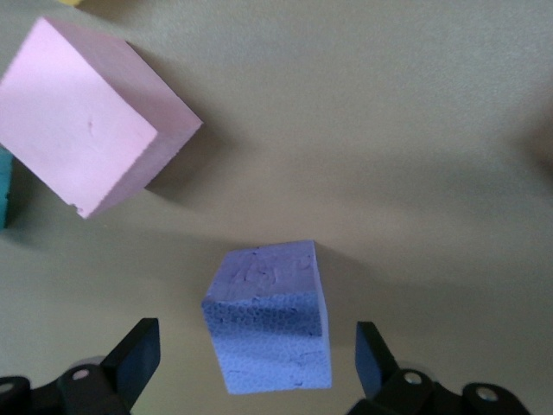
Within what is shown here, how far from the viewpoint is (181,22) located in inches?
7.16

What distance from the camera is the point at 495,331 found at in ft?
0.737

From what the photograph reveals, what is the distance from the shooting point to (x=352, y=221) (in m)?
0.210

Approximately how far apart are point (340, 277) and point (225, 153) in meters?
0.110

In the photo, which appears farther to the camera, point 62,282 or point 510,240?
point 62,282

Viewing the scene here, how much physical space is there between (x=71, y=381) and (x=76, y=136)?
0.329ft

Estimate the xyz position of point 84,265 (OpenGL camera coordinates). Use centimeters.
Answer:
(-14.3, -4.0, -24.3)

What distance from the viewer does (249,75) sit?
0.187 metres

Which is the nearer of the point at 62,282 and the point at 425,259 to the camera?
the point at 425,259

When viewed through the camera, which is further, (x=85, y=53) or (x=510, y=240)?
(x=510, y=240)

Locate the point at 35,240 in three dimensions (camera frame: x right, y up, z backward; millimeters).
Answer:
(-177, -21, -241)

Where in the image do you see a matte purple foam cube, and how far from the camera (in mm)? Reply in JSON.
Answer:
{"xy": [270, 316], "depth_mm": 166}

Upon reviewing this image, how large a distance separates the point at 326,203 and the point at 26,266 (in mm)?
228

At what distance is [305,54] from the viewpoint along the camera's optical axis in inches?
7.12

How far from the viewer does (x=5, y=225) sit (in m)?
0.239

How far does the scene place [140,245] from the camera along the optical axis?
23.2cm

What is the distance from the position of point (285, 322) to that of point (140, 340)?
6.8cm

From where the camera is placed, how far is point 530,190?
19.2 centimetres
